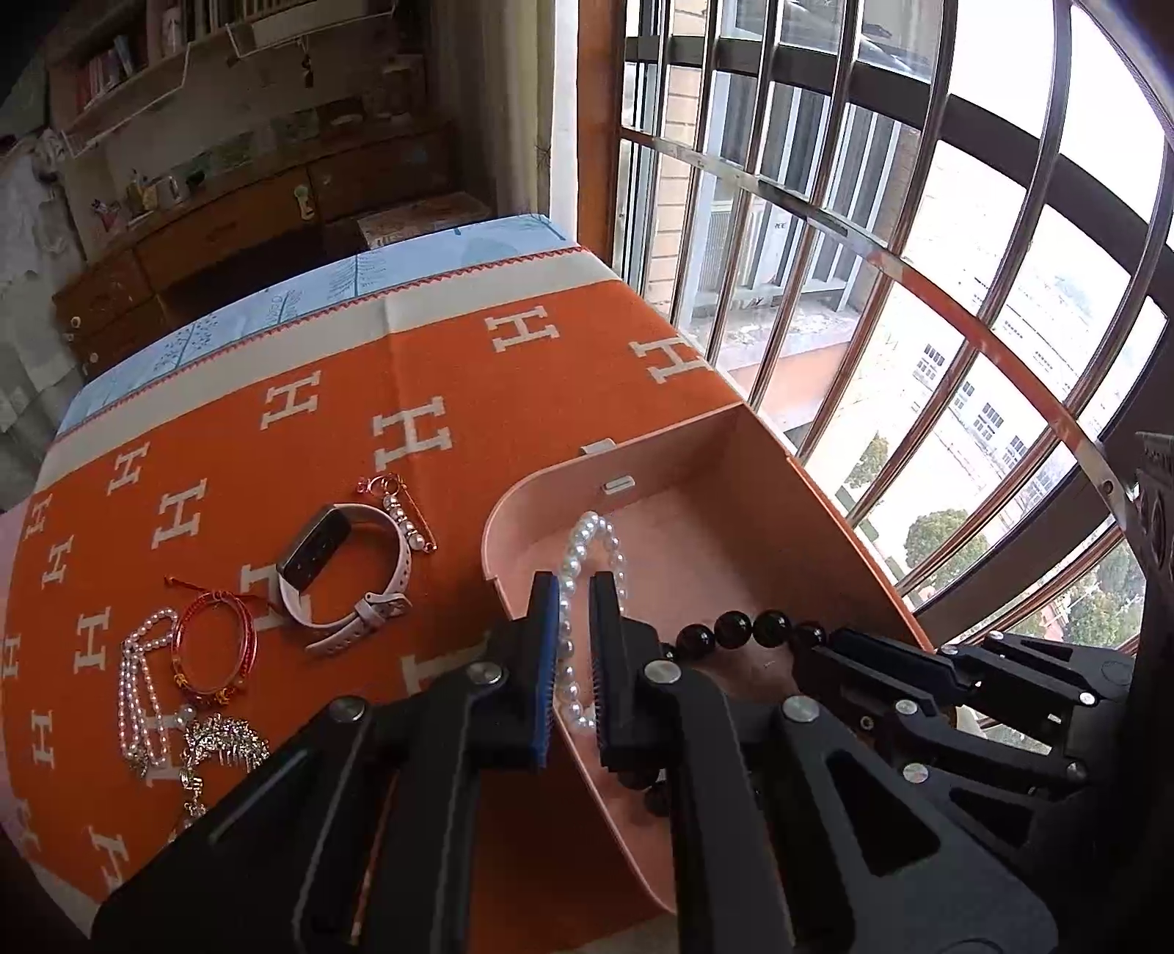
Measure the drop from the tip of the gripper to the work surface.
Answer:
5.9 centimeters.
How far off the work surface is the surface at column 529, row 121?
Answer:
9.4 centimeters.
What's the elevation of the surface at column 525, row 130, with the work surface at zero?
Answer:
8.0 centimeters.
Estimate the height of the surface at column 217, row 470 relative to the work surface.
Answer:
0.0 centimeters.
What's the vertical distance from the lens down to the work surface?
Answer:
18.2 centimeters.
